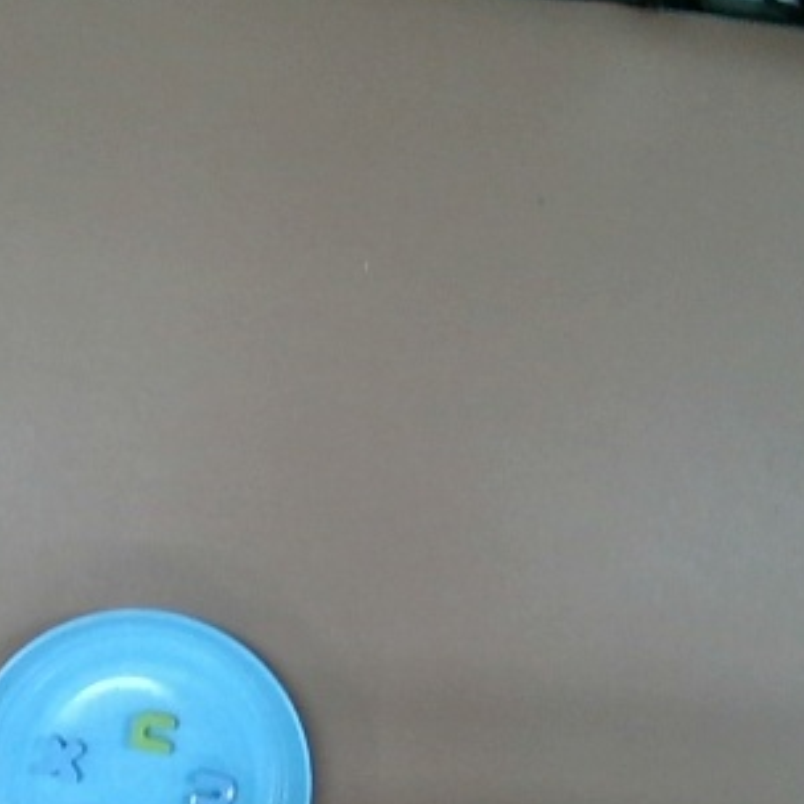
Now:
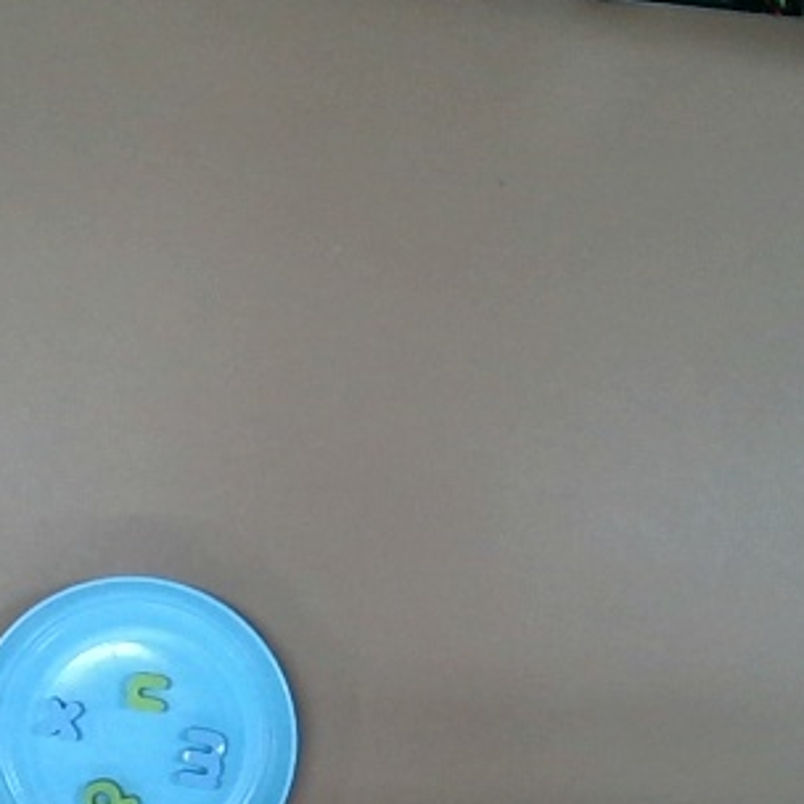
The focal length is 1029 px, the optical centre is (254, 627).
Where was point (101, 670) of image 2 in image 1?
[105, 707]
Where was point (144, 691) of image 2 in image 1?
[150, 731]
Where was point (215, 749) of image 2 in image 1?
[224, 794]
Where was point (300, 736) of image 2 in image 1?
[314, 782]
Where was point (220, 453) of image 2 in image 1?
[237, 480]
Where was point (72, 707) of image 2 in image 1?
[73, 746]
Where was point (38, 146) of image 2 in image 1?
[51, 149]
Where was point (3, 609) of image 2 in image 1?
[2, 640]
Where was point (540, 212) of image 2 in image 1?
[581, 233]
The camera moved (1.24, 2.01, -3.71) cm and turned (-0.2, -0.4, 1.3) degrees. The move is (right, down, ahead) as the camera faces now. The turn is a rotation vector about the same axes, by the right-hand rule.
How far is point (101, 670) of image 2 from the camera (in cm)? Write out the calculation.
Same point in image 1: (105, 707)
Lens distortion: small
Without the rotation = (105, 707) rotated by (0.2, 0.4, -1.3) degrees = (114, 707)
Parallax in y = 707 − 670 = 37 px
Pixels from centre = 707 − 627 = 80 px
Depth = (focal length × move down − pixels from centre × move ahead) ÷ parallax = (1029 × 2.01 − 80 × (-3.71)) ÷ 37 = (2068.29 − (-296.8)) ÷ 37 = 2365.09 ÷ 37 = 63.9 cm
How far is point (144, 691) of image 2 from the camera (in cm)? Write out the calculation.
Same point in image 1: (150, 731)
Lens distortion: small
Without the rotation = (150, 731) rotated by (0.2, 0.4, -1.3) degrees = (160, 730)
Parallax in y = 730 − 691 = 39 px
Pixels from centre = 730 − 627 = 103 px
Depth = (focal length × move down − pixels from centre × move ahead) ÷ parallax = (1029 × 2.01 − 103 × (-3.71)) ÷ 39 = (2068.29 − (-382.13)) ÷ 39 = 2450.42 ÷ 39 = 62.8 cm
